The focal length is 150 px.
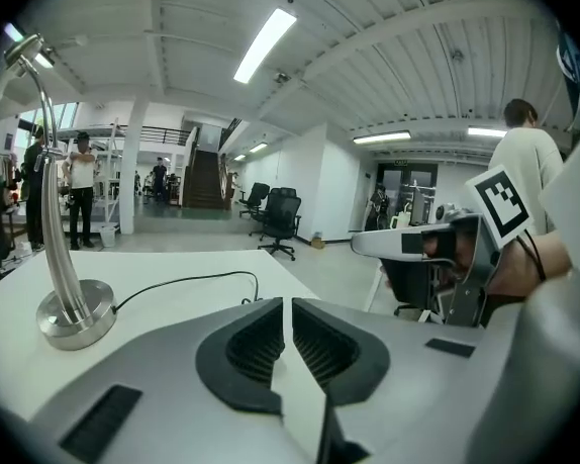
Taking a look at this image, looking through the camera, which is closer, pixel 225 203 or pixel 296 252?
pixel 296 252

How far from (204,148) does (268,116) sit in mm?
5570

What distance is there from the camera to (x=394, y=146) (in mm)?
3054

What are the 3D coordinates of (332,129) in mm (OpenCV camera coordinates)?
(982, -2302, 2968)

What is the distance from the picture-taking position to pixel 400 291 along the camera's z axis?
0.506ft

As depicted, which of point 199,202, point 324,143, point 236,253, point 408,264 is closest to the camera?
point 408,264

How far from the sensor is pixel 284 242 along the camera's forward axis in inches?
131.10

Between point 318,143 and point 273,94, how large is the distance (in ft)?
4.591

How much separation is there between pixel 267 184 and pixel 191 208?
8.014ft

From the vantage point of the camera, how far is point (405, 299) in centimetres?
15.3

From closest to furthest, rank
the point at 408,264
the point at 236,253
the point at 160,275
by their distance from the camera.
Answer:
1. the point at 408,264
2. the point at 160,275
3. the point at 236,253

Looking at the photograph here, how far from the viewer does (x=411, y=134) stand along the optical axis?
2462 mm

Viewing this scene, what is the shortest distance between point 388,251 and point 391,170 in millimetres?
5231

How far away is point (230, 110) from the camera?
250.2 centimetres

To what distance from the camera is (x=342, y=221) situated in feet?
12.433

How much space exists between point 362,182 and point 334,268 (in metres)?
2.829

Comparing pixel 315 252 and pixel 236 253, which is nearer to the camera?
pixel 236 253

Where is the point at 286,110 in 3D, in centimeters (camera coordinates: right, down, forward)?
(-6.5, -254.2, 265.6)

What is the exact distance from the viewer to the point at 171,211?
10.553 ft

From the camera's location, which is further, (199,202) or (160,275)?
(199,202)

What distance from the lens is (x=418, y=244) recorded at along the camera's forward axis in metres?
0.119

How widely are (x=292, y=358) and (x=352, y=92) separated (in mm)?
3055

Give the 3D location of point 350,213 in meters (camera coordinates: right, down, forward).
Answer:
(1.610, -0.480, 3.902)
